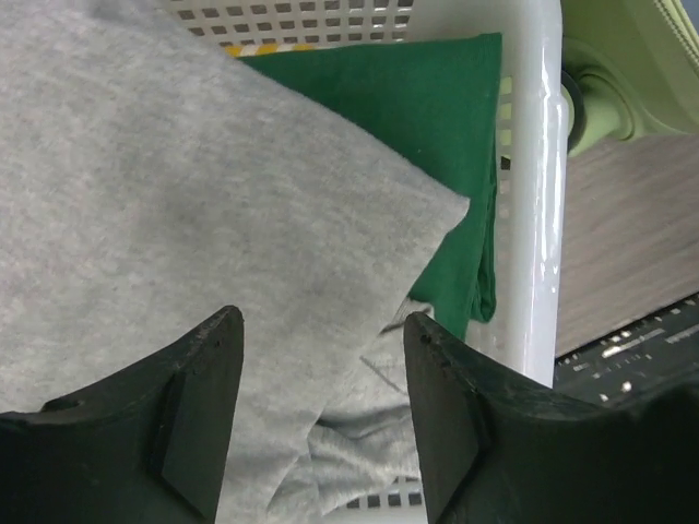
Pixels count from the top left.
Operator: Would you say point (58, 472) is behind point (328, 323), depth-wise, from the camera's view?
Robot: No
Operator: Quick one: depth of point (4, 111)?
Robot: 155 millimetres
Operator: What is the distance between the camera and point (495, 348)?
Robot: 218 millimetres
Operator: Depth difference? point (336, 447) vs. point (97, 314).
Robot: 42 millimetres
